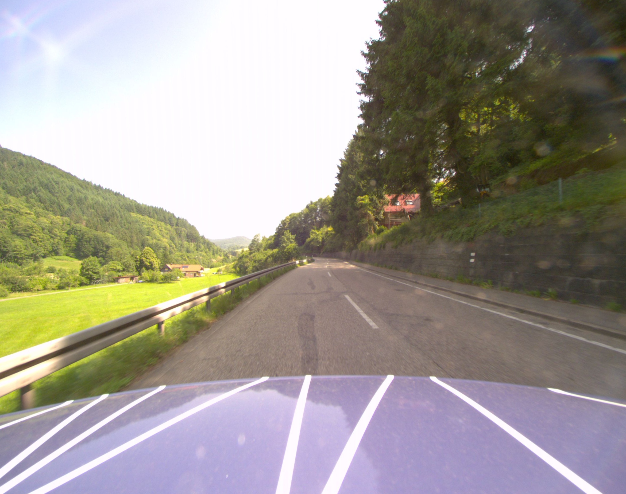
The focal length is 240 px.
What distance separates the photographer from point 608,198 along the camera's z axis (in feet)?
20.8

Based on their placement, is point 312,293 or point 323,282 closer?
point 312,293

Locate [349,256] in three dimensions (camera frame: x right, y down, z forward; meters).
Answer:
(9.55, 2.67, 64.80)

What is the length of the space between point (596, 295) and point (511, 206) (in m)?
5.54

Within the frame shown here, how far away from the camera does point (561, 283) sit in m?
6.66

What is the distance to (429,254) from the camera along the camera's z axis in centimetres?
1456

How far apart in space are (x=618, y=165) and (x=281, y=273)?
2086 cm

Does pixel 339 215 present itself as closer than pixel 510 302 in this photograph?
No

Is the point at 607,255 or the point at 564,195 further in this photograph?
the point at 564,195

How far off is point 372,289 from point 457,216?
20.9ft

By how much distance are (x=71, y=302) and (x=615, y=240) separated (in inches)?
3462

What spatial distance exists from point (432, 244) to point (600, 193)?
7.27m

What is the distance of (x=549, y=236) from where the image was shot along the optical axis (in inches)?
286

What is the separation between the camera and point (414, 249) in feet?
55.6

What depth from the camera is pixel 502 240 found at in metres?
9.00

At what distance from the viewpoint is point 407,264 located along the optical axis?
17.5 meters

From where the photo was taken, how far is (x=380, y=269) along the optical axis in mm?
24084

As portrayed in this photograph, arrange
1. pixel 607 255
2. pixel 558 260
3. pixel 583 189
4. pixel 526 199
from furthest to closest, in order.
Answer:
1. pixel 526 199
2. pixel 583 189
3. pixel 558 260
4. pixel 607 255

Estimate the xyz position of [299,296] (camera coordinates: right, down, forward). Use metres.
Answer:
(-0.52, 1.96, 9.45)

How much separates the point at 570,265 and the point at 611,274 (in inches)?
35.1

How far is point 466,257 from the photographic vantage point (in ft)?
35.7

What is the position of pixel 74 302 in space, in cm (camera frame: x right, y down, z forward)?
(-6060, 1408, 6015)

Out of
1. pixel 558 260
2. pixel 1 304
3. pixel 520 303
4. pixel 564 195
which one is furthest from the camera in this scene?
pixel 1 304
